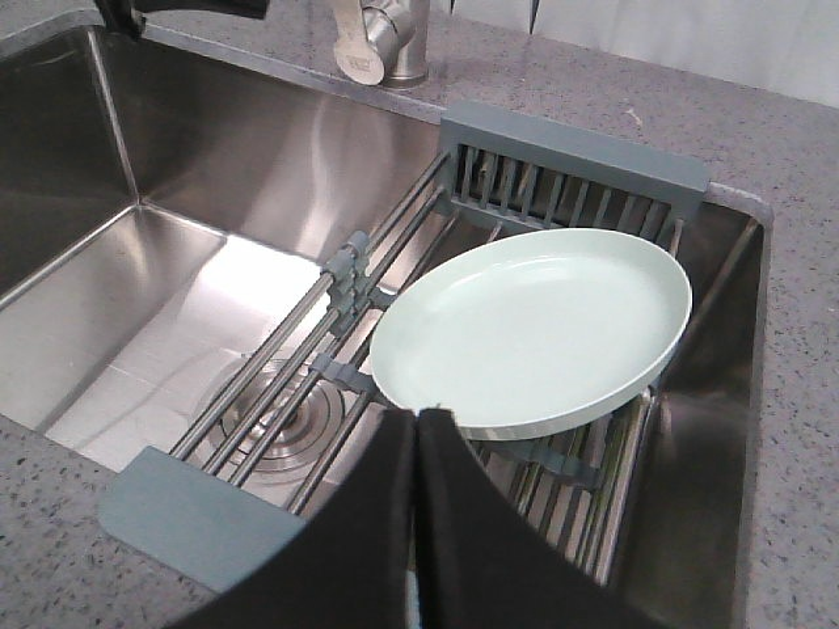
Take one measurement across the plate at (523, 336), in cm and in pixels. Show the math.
Actual size ≈ 17.4 cm
Edges: (372, 374), (690, 295)
Apparent size = √((690 - 372)² + (374 - 295)²) = 328 px
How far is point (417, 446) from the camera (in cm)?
10.0
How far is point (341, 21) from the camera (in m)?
0.44
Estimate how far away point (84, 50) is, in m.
0.57
